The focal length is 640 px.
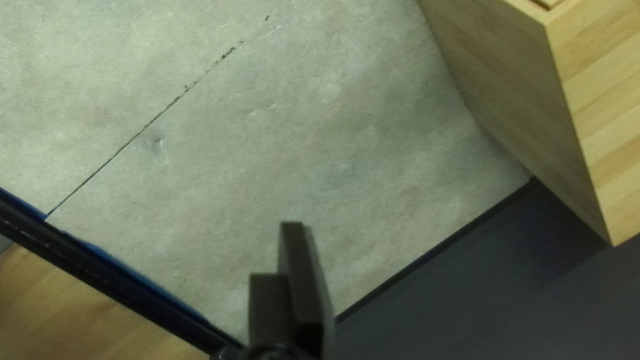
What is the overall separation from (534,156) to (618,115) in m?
0.10

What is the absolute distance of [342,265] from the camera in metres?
0.60

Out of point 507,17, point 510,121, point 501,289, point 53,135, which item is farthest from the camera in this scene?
point 501,289

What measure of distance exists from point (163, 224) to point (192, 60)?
5.50 inches

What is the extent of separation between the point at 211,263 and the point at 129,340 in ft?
0.37

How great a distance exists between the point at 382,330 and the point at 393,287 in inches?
1.97

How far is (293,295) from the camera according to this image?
11.8 centimetres

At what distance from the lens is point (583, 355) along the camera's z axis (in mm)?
579

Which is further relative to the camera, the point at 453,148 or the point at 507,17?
the point at 453,148

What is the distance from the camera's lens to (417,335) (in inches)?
25.59

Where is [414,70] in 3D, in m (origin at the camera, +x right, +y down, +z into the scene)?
(0.068, -0.080, 0.497)

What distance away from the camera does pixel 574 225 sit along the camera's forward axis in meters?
0.63

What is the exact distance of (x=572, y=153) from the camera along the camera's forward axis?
375mm

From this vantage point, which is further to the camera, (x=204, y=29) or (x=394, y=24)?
(x=394, y=24)

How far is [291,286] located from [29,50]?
1.045ft

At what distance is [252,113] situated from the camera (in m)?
0.46

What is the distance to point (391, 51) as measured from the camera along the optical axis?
1.572 ft

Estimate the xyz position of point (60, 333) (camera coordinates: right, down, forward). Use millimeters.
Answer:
(-224, 133, 521)

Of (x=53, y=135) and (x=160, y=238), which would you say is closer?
(x=53, y=135)

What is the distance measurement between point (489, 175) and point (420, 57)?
159 millimetres

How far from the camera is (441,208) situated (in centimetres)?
60.4

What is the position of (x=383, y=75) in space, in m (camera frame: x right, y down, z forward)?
(0.044, -0.076, 0.488)

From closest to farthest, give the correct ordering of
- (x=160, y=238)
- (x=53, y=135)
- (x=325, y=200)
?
(x=53, y=135), (x=160, y=238), (x=325, y=200)
